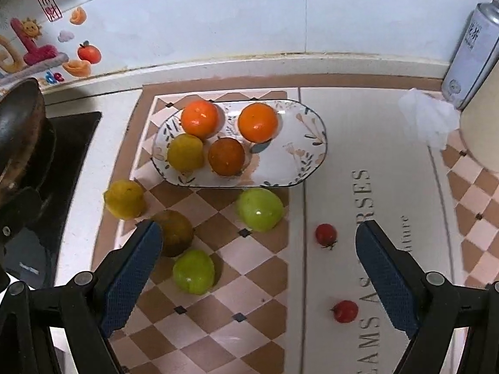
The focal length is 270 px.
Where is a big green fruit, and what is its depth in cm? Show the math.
Pixel: (261, 209)
Edge pixels: (242, 192), (275, 225)
Size in pixels = sqrt((275 - 242)^2 + (225 - 192)^2) = 47 px
True size ≈ 6.1 cm
Distance = focal length * true size / size in pixels = 270 * 6.1 / 47 = 35.0 cm
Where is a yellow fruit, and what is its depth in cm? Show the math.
Pixel: (185, 152)
Edge pixels: (170, 141), (202, 167)
Size in pixels = sqrt((202 - 170)^2 + (167 - 141)^2) = 41 px
True size ≈ 6.1 cm
Distance = focal length * true size / size in pixels = 270 * 6.1 / 41 = 40.2 cm
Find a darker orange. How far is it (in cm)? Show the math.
Pixel: (226, 155)
Edge pixels: (226, 137), (226, 177)
Size in pixels = 177 - 137 = 40 px
True size ≈ 5.6 cm
Distance = focal length * true size / size in pixels = 270 * 5.6 / 40 = 37.8 cm
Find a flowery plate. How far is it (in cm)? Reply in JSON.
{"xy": [303, 137], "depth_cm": 41.9}
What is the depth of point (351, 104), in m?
0.46
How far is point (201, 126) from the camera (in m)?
0.41
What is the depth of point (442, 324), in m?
0.05
